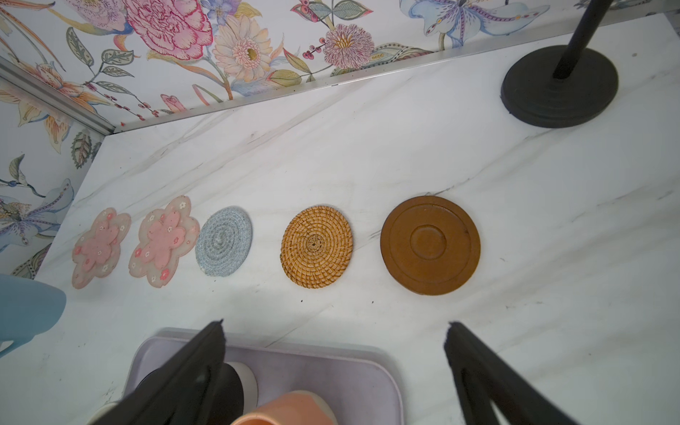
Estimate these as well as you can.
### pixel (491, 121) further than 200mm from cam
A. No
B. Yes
B

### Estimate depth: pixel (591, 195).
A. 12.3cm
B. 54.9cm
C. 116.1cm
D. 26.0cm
D

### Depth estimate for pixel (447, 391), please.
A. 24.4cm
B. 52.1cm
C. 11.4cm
A

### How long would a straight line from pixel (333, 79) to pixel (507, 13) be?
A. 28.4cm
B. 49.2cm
A

